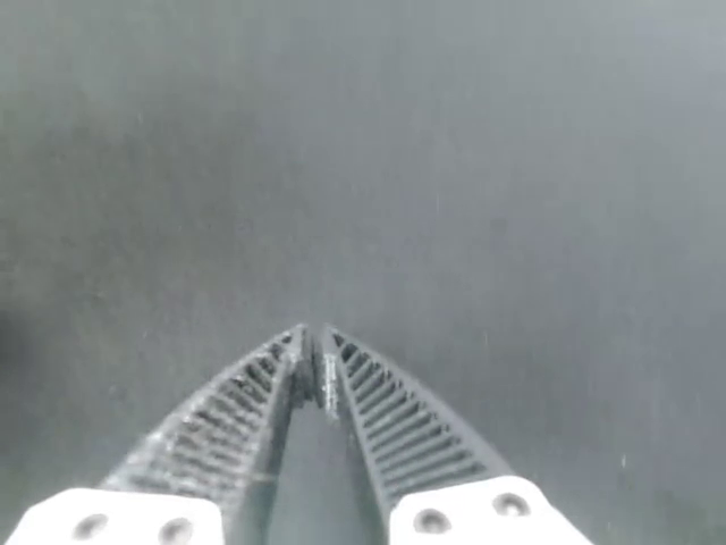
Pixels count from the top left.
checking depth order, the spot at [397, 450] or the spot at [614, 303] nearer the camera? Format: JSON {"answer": "spot at [397, 450]"}
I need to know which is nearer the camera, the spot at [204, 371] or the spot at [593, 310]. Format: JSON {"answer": "spot at [204, 371]"}
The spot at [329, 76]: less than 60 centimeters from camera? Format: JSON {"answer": true}
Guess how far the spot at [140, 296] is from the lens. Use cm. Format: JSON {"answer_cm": 17.8}
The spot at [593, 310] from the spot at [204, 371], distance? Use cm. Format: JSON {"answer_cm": 18.0}
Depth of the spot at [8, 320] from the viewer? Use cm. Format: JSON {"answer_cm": 16.2}
